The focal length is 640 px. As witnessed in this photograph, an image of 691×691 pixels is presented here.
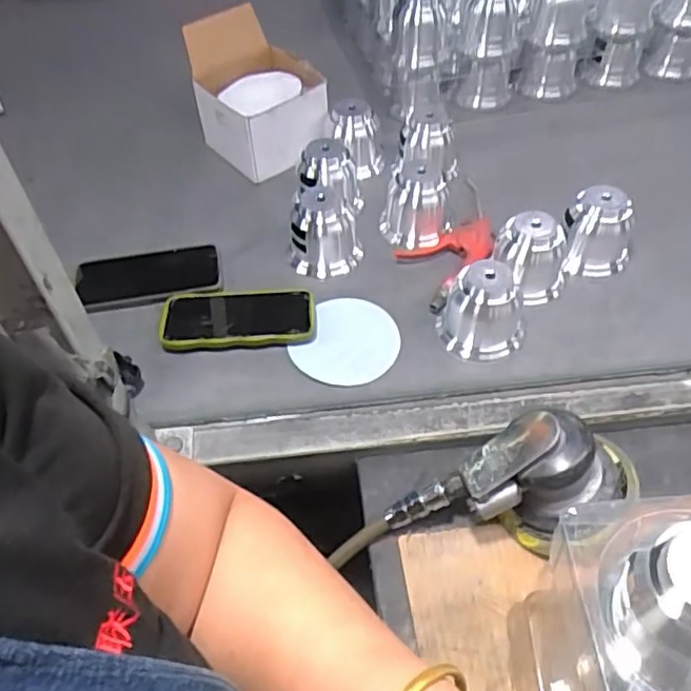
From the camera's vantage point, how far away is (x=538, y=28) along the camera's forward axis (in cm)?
95.6

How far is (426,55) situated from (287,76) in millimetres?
206

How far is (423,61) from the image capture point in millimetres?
954

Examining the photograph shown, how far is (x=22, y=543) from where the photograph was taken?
18.4cm

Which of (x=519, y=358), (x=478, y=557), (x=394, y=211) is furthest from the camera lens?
(x=394, y=211)

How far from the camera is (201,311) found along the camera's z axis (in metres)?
0.737

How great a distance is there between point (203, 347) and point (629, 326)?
1.543ft

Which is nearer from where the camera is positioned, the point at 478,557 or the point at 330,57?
the point at 478,557

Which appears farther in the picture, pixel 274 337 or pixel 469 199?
pixel 469 199

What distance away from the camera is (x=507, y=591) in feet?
1.773

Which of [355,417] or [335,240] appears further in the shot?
[335,240]

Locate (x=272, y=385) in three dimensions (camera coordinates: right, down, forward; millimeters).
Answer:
(-77, 41, 674)

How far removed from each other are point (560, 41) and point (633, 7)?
12.6 centimetres

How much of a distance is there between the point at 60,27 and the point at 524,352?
119.3 centimetres

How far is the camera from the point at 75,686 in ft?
0.600

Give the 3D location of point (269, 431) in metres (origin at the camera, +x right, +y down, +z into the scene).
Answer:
(-0.074, 0.084, 0.628)

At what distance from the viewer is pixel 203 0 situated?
1.346m

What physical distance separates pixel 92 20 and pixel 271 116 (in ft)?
2.393

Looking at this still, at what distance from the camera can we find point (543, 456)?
1.657 feet

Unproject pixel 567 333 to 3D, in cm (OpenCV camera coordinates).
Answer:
(24.9, -1.4, 72.5)

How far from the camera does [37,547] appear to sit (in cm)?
18.6

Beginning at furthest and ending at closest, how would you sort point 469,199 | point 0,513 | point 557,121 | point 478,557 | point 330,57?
point 330,57 → point 557,121 → point 469,199 → point 478,557 → point 0,513

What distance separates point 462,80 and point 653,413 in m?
0.601
